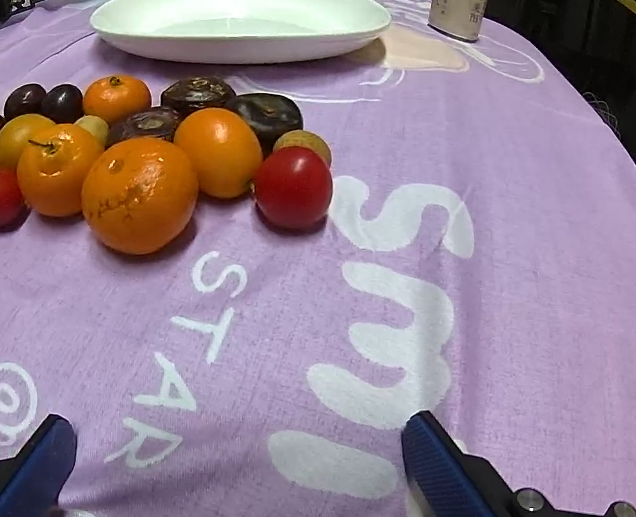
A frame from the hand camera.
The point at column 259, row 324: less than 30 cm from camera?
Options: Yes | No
Yes
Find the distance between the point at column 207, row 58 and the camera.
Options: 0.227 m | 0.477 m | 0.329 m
0.227 m
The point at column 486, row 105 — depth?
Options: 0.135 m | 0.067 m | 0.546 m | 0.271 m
0.271 m
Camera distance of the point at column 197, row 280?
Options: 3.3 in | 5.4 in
5.4 in
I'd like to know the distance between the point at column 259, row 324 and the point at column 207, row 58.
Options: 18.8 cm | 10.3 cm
18.8 cm
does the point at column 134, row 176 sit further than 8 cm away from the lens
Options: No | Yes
Yes
